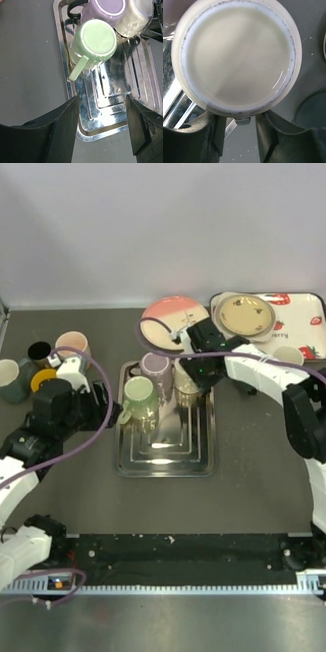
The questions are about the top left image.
Looking at the image, is the steel tray at (150, 102) situated on the gripper's left or right?
right
you're the gripper. is the purple mug at (105, 8) less than 100 mm from your fingertips? Reply YES or NO.
NO.
would 200 mm of forward travel leave the gripper short of the steel tray at (150, 102)
Reply YES or NO.
NO.
